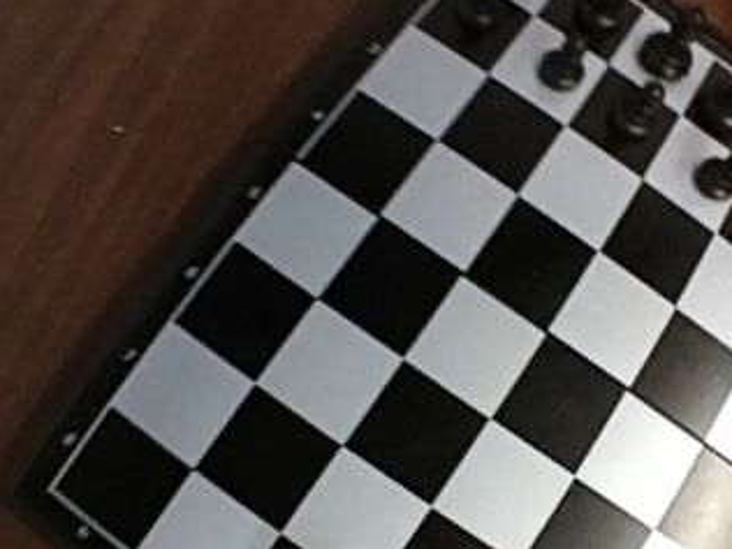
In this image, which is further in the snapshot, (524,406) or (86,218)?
(86,218)

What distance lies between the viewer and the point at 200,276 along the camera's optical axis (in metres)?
0.235

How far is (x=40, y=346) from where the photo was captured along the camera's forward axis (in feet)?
0.799

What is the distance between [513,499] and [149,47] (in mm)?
201

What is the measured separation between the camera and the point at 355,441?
0.224 metres

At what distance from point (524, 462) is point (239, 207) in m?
0.117

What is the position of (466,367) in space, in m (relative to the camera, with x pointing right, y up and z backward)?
(0.030, -0.028, -0.231)

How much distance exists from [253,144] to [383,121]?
43 mm

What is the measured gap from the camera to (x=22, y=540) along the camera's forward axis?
22.7 cm

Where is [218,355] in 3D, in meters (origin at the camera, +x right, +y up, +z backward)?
(-0.044, -0.024, -0.229)

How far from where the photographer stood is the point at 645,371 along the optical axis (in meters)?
0.233

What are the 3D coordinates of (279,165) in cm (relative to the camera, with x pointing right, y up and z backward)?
(-2.8, 3.4, -24.6)

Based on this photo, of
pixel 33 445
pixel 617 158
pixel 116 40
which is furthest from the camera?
pixel 116 40

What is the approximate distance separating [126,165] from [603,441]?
0.596ft

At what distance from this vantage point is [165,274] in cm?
23.6

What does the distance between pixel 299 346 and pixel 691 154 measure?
0.148m

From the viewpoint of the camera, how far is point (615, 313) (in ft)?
0.778

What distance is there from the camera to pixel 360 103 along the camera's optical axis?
0.827 feet

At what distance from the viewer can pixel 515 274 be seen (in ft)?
0.784

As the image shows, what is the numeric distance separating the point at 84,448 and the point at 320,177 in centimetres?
11.1

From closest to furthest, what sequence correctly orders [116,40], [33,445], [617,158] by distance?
[33,445] < [617,158] < [116,40]

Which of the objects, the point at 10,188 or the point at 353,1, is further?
the point at 353,1

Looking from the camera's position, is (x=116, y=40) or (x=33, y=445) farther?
(x=116, y=40)
